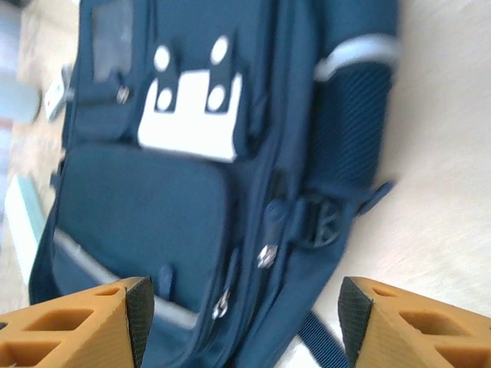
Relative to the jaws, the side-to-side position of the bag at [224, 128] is 1.6 cm to the left.
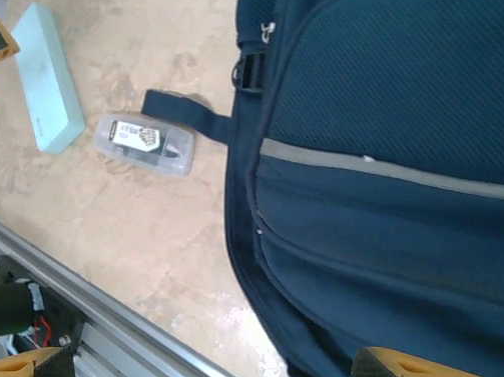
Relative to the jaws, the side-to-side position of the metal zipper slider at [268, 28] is 3.4 cm to the right.
